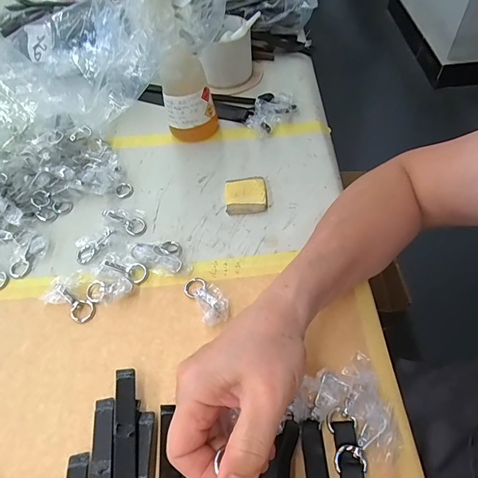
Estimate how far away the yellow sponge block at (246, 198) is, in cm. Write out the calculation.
Opposite edges: (224, 196), (267, 196)
Real size ≈ 5.0 cm
Apparent size = 267 - 224 = 43 px
Focal length ≈ 370 px
Depth = focal length · real size / apparent size = 370 · 5.0 / 43 = 43.0 cm
